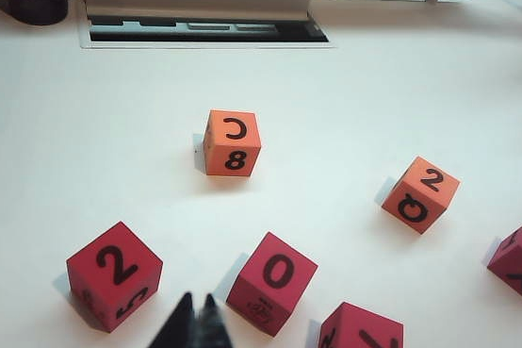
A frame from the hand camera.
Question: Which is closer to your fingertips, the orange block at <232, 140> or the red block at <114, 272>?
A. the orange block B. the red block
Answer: B. the red block

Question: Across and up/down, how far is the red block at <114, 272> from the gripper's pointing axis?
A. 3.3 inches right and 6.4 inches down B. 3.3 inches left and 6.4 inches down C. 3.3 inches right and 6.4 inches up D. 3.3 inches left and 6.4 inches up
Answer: B. 3.3 inches left and 6.4 inches down

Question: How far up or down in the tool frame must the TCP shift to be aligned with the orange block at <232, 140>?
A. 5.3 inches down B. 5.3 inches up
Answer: A. 5.3 inches down

